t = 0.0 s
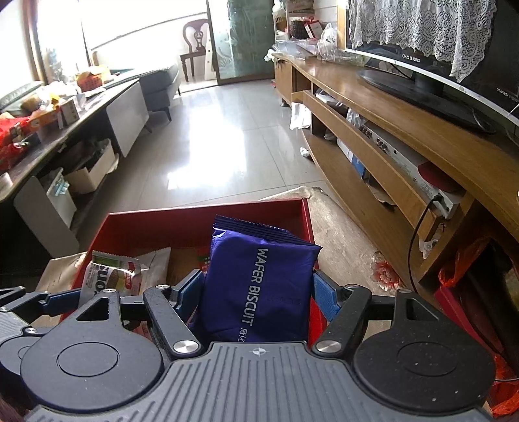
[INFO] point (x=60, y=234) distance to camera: 47.9 centimetres
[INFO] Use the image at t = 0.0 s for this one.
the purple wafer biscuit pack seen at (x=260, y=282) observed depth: 12.8 centimetres
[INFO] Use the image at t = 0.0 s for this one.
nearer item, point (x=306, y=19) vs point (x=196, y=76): Point (x=306, y=19)
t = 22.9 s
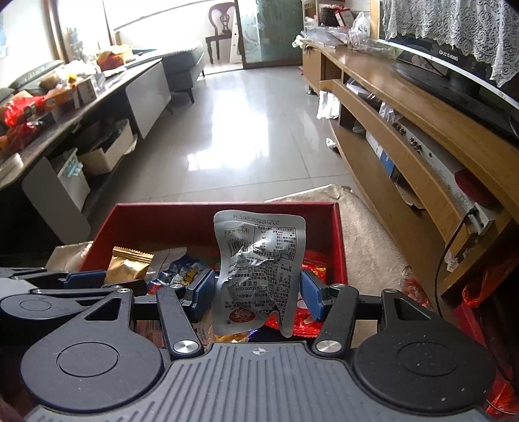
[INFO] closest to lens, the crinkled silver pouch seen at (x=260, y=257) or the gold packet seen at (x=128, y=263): The crinkled silver pouch
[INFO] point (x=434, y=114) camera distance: 30.7 centimetres
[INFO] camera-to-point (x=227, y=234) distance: 14.5 centimetres
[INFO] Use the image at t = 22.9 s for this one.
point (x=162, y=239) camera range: 29.9 centimetres
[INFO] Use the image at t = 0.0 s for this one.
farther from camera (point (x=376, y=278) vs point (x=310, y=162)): Point (x=310, y=162)
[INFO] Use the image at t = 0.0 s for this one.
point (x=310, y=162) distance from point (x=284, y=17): 132.0 centimetres
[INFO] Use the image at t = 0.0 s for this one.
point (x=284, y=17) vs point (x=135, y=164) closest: Point (x=135, y=164)
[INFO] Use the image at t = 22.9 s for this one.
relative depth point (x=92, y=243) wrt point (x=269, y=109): -101.3 centimetres
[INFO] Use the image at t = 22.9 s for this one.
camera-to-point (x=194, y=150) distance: 100.6 centimetres
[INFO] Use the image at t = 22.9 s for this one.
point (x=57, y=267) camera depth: 29.3 centimetres
